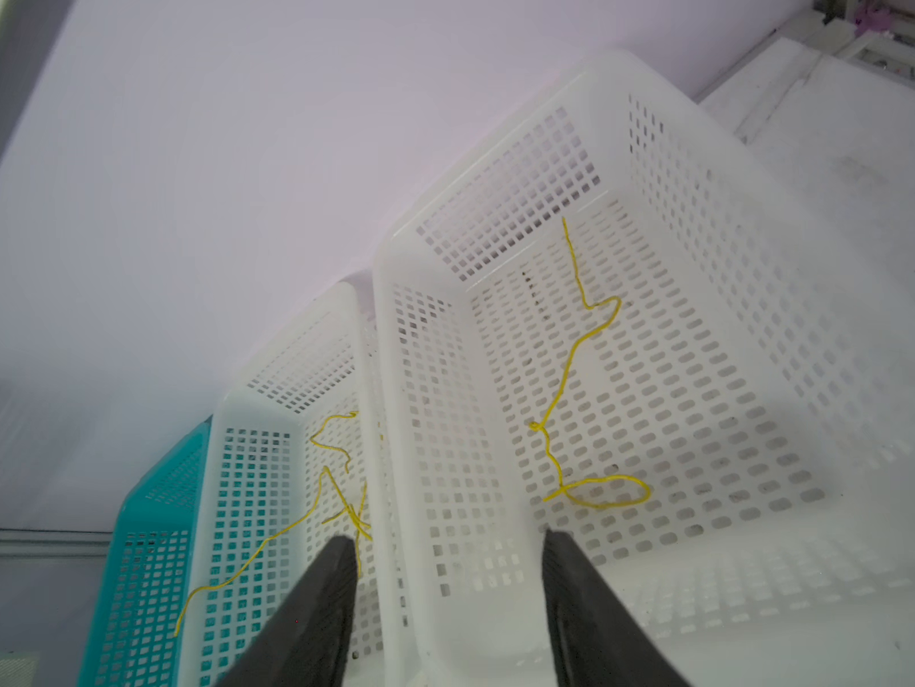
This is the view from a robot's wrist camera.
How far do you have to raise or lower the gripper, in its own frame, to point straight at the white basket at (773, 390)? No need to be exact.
5 cm down
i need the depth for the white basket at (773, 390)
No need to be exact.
23 cm
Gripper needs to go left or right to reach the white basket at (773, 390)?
right
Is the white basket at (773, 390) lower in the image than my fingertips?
no
